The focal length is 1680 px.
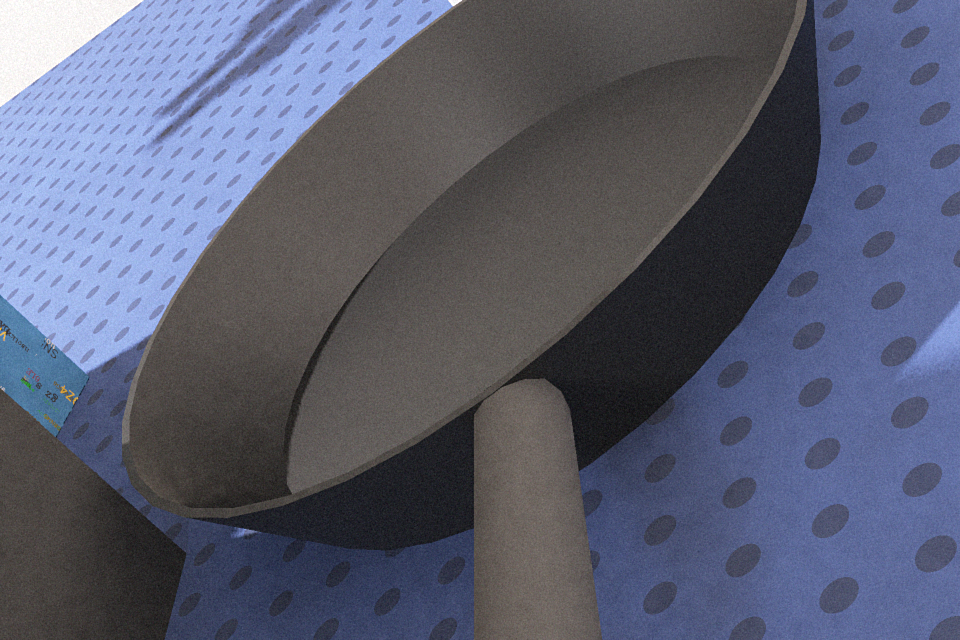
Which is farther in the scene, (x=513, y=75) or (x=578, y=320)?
(x=513, y=75)

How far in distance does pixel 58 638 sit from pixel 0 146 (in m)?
0.734

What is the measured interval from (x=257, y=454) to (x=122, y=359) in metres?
0.188

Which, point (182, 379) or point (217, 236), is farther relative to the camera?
point (217, 236)

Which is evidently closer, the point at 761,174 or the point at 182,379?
the point at 761,174

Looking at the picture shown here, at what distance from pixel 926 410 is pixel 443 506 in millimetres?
121

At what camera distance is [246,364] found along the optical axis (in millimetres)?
538

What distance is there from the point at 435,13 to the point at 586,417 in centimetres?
37.5

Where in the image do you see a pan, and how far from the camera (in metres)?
(477, 274), 0.514 metres

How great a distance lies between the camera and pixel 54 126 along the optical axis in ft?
3.482

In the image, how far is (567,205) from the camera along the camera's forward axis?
50.7 cm

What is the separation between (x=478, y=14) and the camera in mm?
568

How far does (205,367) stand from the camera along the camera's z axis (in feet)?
1.742

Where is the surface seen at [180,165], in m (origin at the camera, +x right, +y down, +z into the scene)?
(-0.146, -0.075, 0.819)

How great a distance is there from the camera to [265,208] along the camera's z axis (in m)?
0.570

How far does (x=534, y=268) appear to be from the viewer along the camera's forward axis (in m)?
0.492

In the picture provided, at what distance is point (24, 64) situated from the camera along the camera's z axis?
1.202m

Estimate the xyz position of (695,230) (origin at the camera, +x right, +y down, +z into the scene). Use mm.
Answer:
(48, -20, 376)
